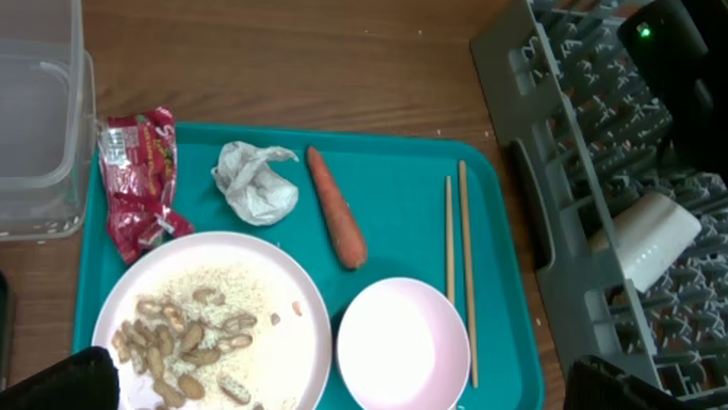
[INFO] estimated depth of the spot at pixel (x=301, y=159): 48 centimetres
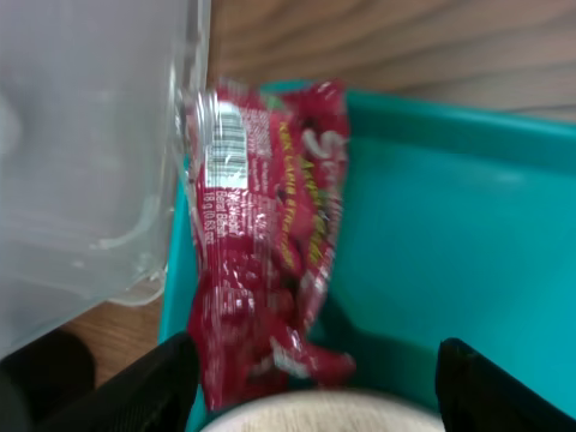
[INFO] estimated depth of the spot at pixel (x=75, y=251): 21 centimetres
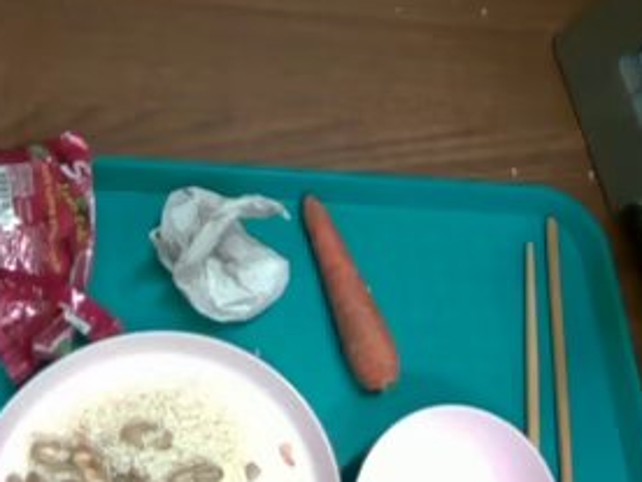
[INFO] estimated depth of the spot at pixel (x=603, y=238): 52 centimetres
